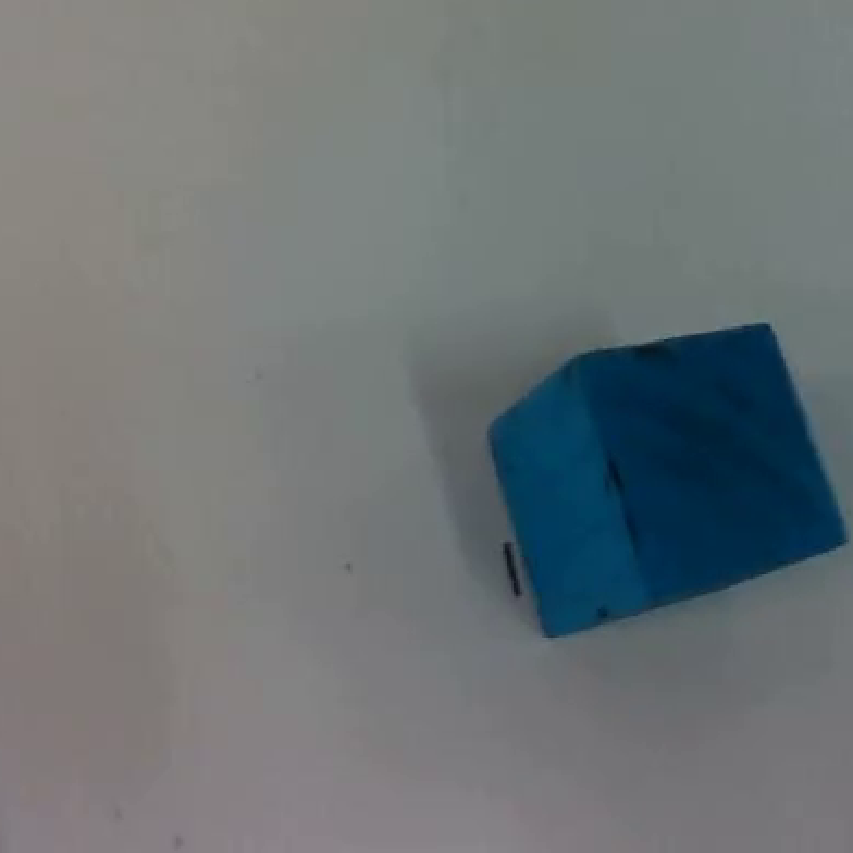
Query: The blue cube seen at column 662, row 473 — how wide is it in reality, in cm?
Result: about 6.8 centimeters
